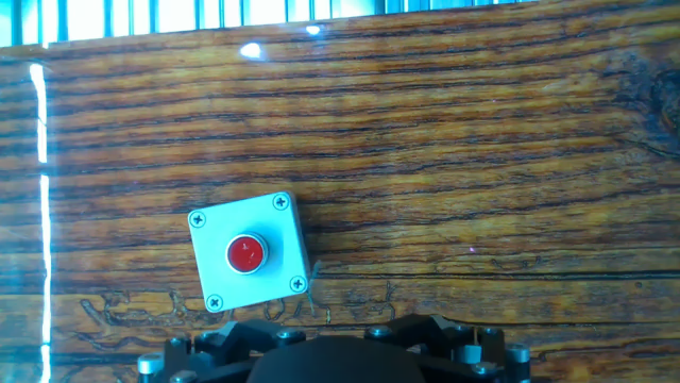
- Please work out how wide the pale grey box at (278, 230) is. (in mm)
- That'd be about 73 mm.
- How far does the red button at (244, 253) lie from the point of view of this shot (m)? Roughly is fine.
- 0.32 m or so.
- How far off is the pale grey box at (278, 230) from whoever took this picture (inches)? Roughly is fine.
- 13 in or so.
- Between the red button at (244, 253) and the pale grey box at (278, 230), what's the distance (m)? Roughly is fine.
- Around 0.03 m, point to point.
